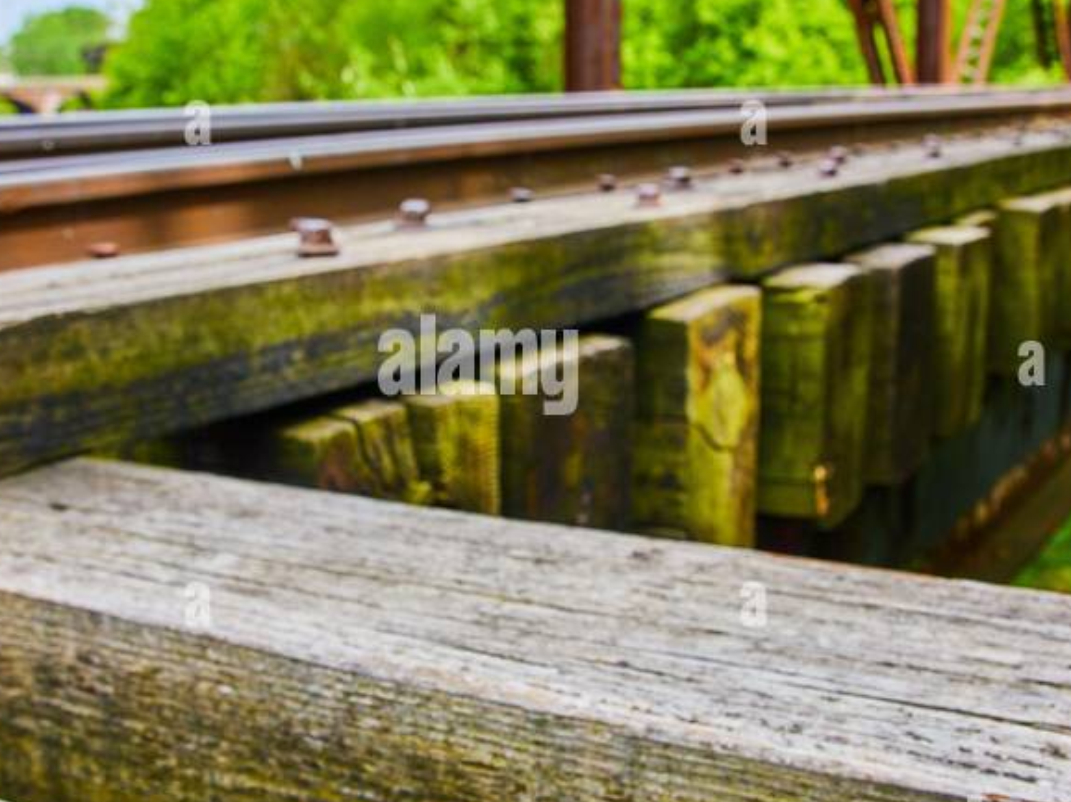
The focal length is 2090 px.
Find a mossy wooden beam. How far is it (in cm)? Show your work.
Location: (816, 391)
Endpoints: (806, 519), (819, 265)
Size in pixels = √((819 - 806)² + (519 - 265)²) = 254 px
Real size ≈ 25.0 cm
Depth = focal length · real size / size in pixels = 2090 · 25.0 / 254 = 205.7 cm
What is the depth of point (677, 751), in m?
1.03
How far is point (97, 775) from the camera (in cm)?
118.9
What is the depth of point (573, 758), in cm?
105.3
